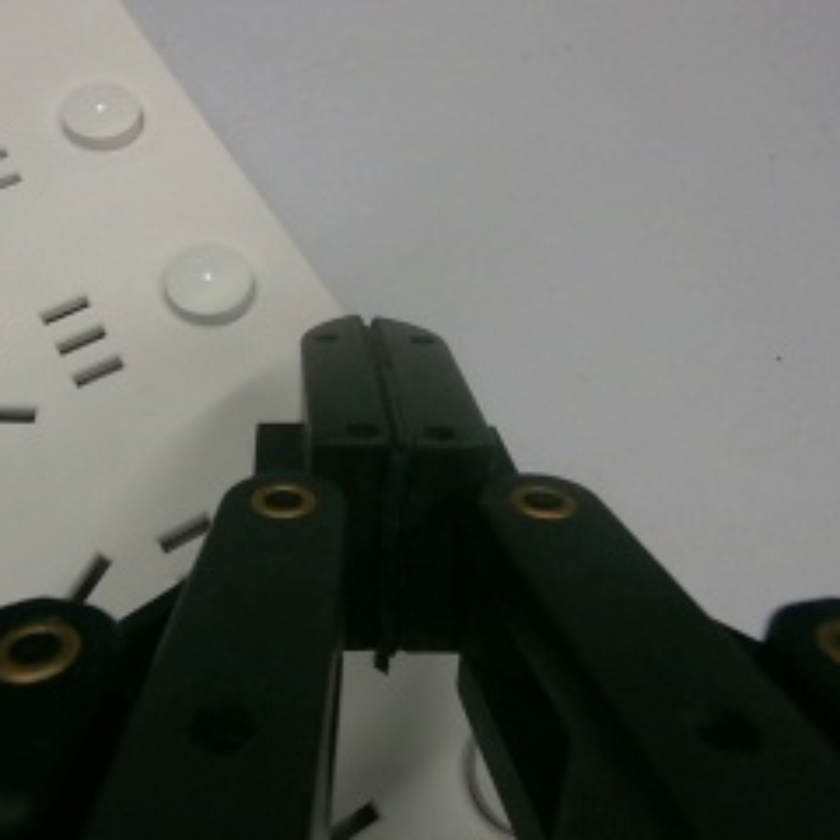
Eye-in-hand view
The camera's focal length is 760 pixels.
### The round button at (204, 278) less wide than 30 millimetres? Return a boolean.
True

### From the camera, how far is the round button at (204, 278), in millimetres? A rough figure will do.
124 millimetres.

